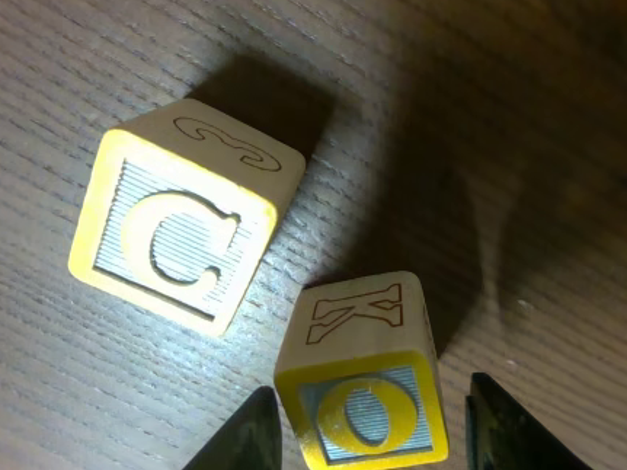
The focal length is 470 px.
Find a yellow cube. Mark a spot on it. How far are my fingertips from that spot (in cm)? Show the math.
Where the fingertips would meet: at (359, 420), depth ~ 9.5 cm
Yellow cube: at (195, 178), depth ~ 7.4 cm
Forward = object depth - fingertip depth = 7.4 - 9.5 = -2.1 cm
Right of the fingertips ~ -2.6 cm
Down from the fingertips ~ -4.6 cm
Total distance = sqrt(forward**2 + right**2 + down**2) = sqrt((-2.1)**2 + (-2.6)**2 + (-4.6)**2) = 5.7 cm
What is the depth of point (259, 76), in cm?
9.5
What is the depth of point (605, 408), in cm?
12.7
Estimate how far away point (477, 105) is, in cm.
9.6
